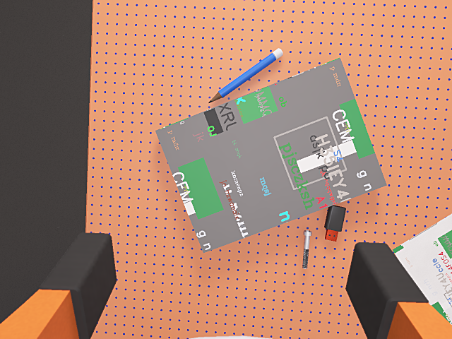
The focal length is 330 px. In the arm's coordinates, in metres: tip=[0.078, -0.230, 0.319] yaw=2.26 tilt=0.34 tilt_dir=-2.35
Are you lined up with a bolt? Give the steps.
Bolt: pixel (306, 248)
Spot straight below the gripper: (237, 183)
Offset right in the picture ≈ 0.079 m
Offset up in the picture ≈ -0.070 m
Picture right, in the arm's axes = (cos(yaw), sin(yaw)) = (cos(2.26), sin(2.26)) = (-0.636, 0.772)
Picture up, in the arm's axes = (-sin(yaw), cos(yaw)) = (-0.772, -0.636)
Move = offset right × picture right + offset up × picture up = 0.079 × (-0.636, 0.772) + (-0.070) × (-0.772, -0.636) = (0.004, 0.106) m
Goal = tip + move = (0.078, -0.230) + (0.004, 0.106) = (0.082, -0.124) m
Length of the move = √(0.004² + 0.106²) = 0.106 m
Lined up (within 0.02 m)? 0.106 ≥ 0.02, so no
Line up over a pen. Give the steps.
Pen: pixel (248, 75)
Spot straight below the gripper: (237, 183)
Offset right in the picture ≈ 0.008 m
Offset up in the picture ≈ 0.117 m
Picture right, in the arm's axes = (cos(yaw), sin(yaw)) = (cos(2.26), sin(2.26)) = (-0.636, 0.772)
Picture up, in the arm's axes = (-sin(yaw), cos(yaw)) = (-0.772, -0.636)
Move = offset right × picture right + offset up × picture up = 0.008 × (-0.636, 0.772) + 0.117 × (-0.772, -0.636) = (-0.095, -0.068) m
Goal = tip + move = (0.078, -0.230) + (-0.095, -0.068) = (-0.017, -0.298) m
Length of the move = √((-0.095)² + (-0.068)²) = 0.117 m
Lined up to begin with (within 0.02 m)? 0.117 ≥ 0.02, so no
